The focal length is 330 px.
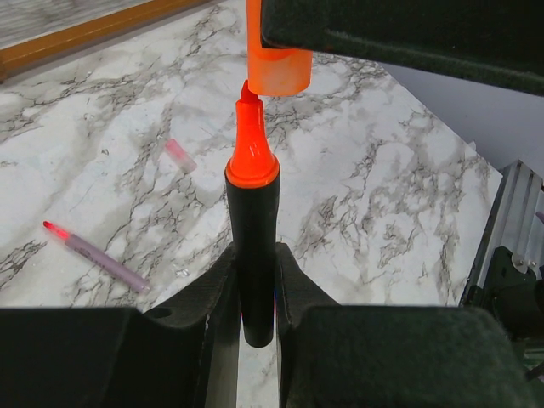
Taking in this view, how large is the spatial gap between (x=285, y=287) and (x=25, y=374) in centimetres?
6.8

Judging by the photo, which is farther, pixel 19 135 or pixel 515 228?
pixel 515 228

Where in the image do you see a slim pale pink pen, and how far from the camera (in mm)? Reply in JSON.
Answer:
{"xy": [100, 257], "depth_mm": 282}

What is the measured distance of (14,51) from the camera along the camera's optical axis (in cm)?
31.6

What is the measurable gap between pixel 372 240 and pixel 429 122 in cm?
28.1

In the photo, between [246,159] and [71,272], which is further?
[71,272]

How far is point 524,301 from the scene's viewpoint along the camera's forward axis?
0.39 m

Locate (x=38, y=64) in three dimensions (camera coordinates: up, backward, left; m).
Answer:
(0.149, -0.340, 0.244)

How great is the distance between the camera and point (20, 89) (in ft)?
1.08

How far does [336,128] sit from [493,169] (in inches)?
12.56

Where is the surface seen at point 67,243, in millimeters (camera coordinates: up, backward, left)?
(-30, -279, 175)

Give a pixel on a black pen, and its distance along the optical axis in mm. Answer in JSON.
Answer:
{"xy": [252, 246], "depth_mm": 110}

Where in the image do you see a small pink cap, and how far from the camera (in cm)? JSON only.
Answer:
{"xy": [179, 155], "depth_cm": 35.7}

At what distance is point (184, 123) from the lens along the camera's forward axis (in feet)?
1.25

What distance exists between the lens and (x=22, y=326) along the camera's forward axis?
34 millimetres

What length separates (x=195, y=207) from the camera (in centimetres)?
34.4

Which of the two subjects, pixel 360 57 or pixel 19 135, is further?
pixel 19 135

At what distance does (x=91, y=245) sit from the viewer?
0.935ft

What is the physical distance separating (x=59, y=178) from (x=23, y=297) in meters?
0.11

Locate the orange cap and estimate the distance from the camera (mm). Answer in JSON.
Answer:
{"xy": [277, 66], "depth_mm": 80}

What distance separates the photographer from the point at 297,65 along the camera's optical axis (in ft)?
0.27
